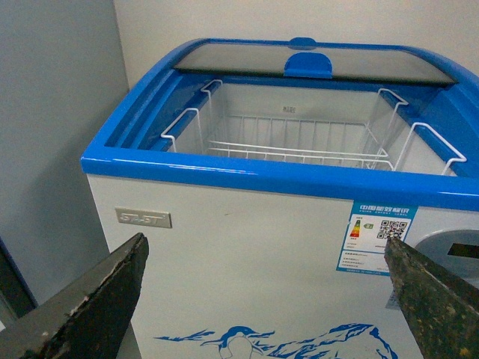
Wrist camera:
the white chest fridge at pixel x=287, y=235 side relative to gripper (left/right): Right
the white chest fridge along-axis distance ahead of gripper: 19.4 centimetres
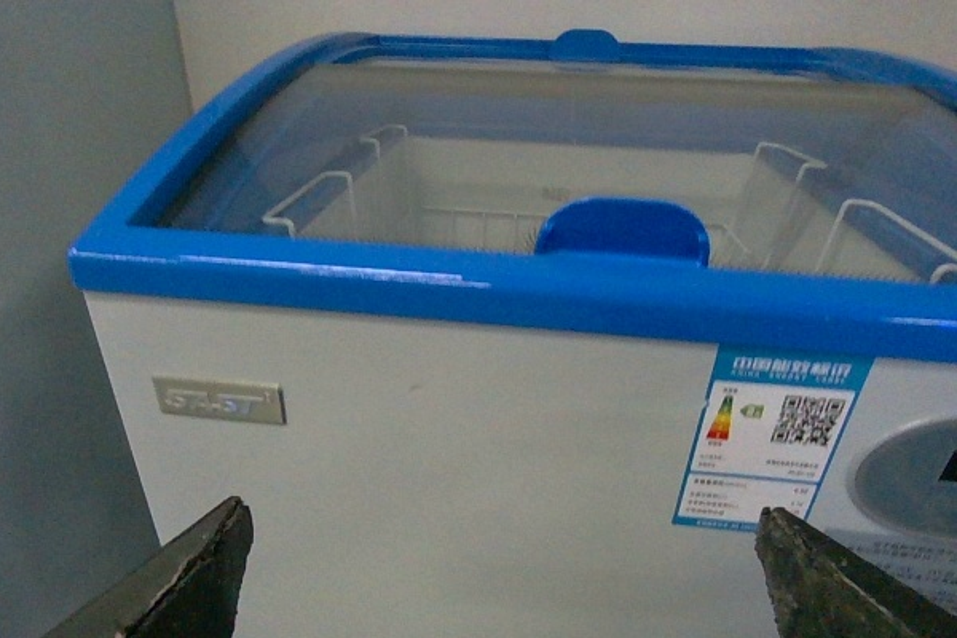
the white chest fridge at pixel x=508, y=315 side relative to gripper (left/right): Right
the white chest fridge along-axis distance ahead of gripper: 18.7 centimetres
